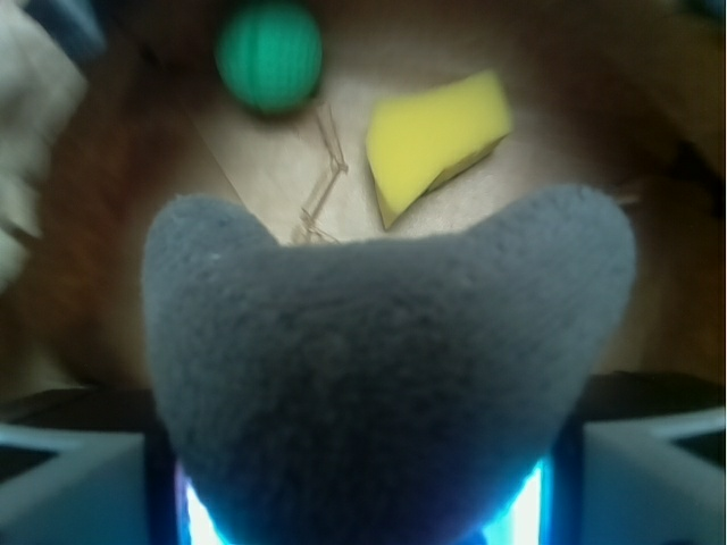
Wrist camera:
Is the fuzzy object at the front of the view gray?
Yes, it is.
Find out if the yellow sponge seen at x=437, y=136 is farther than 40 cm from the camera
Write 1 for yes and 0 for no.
0
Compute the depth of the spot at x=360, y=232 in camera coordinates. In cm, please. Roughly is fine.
17
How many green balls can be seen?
Just one.
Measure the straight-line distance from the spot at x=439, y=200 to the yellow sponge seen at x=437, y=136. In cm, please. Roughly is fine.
3
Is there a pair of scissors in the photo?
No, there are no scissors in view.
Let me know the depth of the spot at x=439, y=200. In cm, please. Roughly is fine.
17
